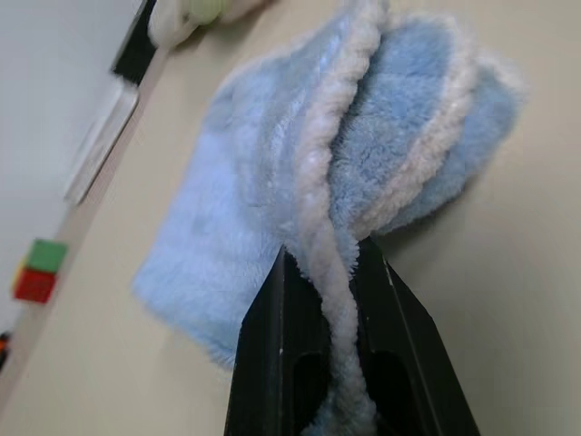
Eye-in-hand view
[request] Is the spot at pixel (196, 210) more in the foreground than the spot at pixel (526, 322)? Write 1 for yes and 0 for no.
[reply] 0
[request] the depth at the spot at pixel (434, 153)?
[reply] ~7.3 cm
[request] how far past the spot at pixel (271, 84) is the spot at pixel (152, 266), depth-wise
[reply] ~3.1 cm
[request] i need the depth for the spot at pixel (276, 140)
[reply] ~8.0 cm
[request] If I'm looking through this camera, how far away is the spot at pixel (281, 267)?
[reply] ~6.7 cm
